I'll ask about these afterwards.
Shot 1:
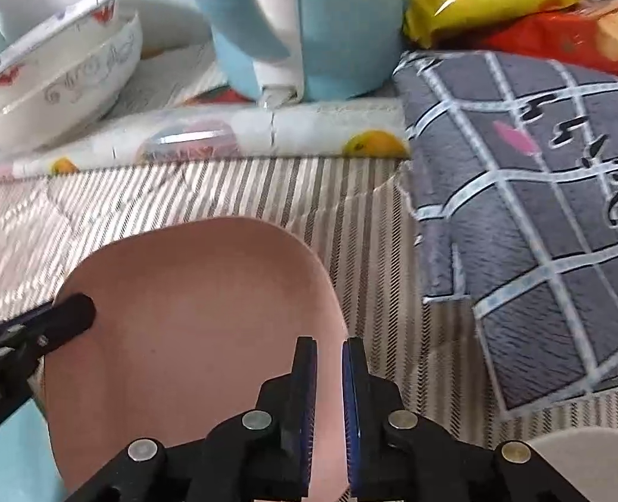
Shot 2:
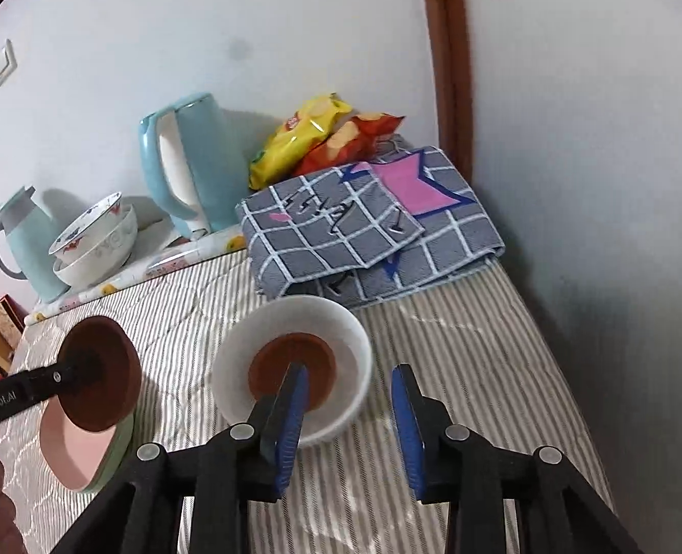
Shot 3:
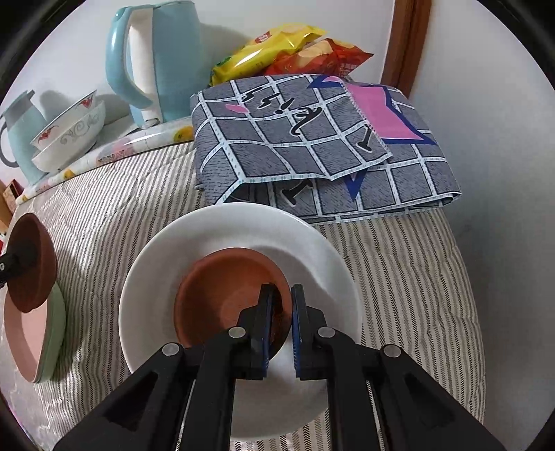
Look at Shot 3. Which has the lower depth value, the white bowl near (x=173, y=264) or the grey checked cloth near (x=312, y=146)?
The white bowl
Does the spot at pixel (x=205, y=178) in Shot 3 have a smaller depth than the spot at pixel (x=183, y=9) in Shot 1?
Yep
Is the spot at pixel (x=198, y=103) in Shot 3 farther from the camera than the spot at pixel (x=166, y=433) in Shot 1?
Yep
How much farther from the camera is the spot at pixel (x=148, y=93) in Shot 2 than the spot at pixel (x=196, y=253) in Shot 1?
8.7 inches
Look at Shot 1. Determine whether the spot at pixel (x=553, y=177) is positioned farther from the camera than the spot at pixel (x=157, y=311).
Nope
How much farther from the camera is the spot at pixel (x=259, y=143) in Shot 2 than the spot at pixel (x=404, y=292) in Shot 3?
14.0 inches
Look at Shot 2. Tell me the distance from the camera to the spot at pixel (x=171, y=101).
16.5 inches
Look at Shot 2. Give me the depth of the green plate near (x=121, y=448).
8.6 inches
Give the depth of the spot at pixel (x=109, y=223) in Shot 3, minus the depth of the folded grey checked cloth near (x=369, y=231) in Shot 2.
-6.0 inches
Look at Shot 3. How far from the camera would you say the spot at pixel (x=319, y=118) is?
7.4 inches
